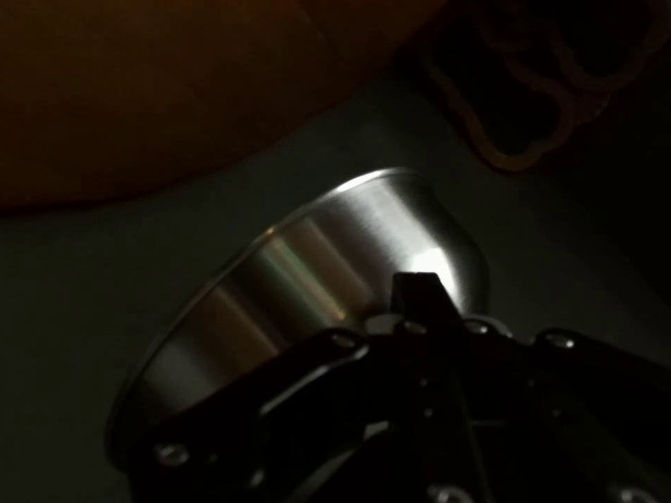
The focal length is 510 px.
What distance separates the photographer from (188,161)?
85.6 cm

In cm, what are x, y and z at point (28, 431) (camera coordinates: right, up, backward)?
(-38.8, -22.8, -63.6)

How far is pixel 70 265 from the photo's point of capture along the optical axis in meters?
0.767

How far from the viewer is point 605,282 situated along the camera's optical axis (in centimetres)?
118.6

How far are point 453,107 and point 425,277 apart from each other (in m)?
1.217

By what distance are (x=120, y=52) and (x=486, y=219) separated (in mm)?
831

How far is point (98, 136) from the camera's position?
717mm

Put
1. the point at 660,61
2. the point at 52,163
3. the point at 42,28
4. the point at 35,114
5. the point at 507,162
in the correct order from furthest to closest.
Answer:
the point at 507,162 > the point at 660,61 > the point at 52,163 > the point at 35,114 > the point at 42,28

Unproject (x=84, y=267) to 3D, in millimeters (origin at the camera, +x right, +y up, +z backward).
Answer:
(-384, -24, -775)

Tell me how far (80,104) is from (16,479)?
47.2 centimetres

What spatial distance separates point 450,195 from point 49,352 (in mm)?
852

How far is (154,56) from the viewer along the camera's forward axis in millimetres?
651

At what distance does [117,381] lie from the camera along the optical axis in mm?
707

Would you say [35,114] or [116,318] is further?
[116,318]

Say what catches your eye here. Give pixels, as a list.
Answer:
- metal lamp (309, 272)

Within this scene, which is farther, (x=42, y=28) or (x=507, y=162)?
(x=507, y=162)

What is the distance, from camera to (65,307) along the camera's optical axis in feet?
2.404

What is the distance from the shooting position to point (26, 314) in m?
0.707
